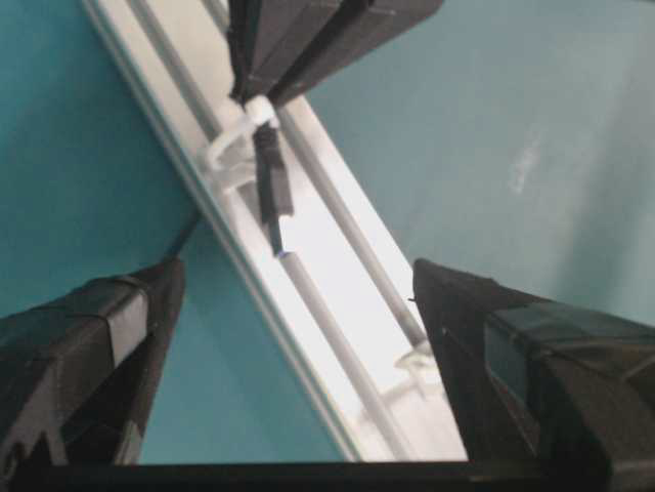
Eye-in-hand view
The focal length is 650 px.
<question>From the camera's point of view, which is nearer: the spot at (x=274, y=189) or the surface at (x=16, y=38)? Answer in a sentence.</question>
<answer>Between the spot at (x=274, y=189) and the surface at (x=16, y=38), the one more in the foreground is the spot at (x=274, y=189).</answer>
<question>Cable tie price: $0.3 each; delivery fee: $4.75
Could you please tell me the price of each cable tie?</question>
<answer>Each cable tie costs $0.3.</answer>
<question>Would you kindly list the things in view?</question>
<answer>Black gripper fingers, pale metal rail, white tie-like piece, thin dark piece with a blue tip, teal surface</answer>
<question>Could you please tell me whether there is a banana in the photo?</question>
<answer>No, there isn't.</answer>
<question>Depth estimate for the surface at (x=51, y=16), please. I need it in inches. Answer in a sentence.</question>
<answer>From the viewpoint of this photo, the surface at (x=51, y=16) is 11.3 inches away.</answer>
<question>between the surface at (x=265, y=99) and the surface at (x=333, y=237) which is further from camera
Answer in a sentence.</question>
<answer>Seen from the camera, of the surface at (x=265, y=99) and the surface at (x=333, y=237) the further one is the surface at (x=333, y=237).</answer>
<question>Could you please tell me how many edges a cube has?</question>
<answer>Twelve edges</answer>
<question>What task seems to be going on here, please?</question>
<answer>Possibly working on a metal rail</answer>
